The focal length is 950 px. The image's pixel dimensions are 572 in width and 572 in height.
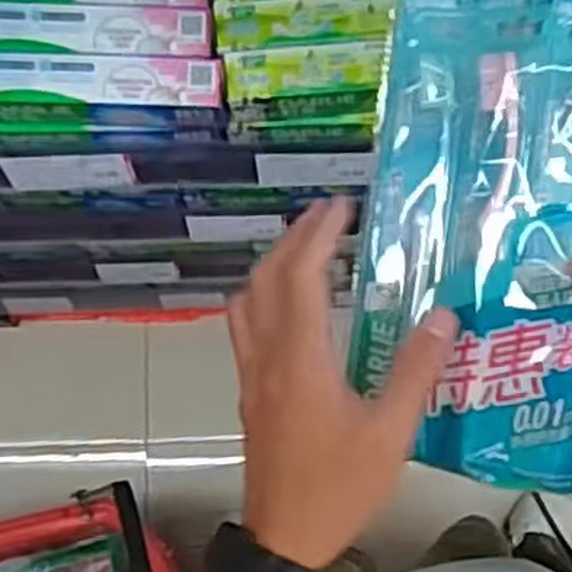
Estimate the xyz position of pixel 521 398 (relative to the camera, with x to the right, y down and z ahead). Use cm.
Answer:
(10.7, 5.1, 41.9)

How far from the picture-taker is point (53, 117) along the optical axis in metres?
0.680

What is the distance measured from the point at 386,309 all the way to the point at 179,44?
0.959ft

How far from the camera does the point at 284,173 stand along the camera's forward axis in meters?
0.750

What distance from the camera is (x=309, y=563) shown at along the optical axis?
1.278ft

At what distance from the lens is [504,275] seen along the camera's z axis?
0.421 metres

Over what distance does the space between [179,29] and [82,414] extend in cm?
105.6

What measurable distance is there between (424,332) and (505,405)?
0.186 ft

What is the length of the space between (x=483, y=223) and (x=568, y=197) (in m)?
0.041

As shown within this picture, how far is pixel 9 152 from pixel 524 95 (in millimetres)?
446

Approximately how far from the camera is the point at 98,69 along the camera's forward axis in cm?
66.5

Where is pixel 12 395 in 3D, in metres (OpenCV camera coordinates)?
(-0.434, 0.178, 1.622)

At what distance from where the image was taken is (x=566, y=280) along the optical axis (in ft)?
1.354

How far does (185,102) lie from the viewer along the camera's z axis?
2.163 ft

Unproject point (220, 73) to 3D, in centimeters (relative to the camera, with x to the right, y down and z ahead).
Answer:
(-4.1, -14.3, 66.0)

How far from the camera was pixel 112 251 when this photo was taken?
1126mm

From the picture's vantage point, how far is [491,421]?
42.3cm
